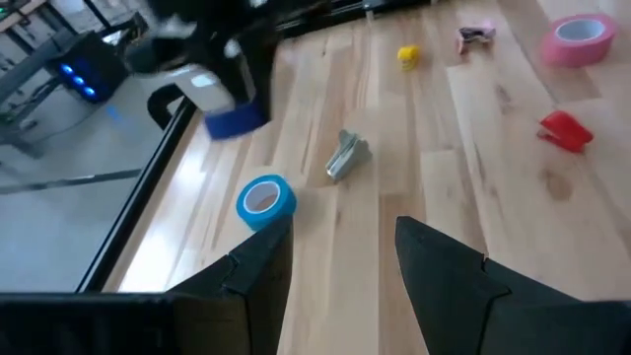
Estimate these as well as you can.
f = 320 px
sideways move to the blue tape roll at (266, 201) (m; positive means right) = -0.07
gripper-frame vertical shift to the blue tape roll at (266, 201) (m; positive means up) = -0.08
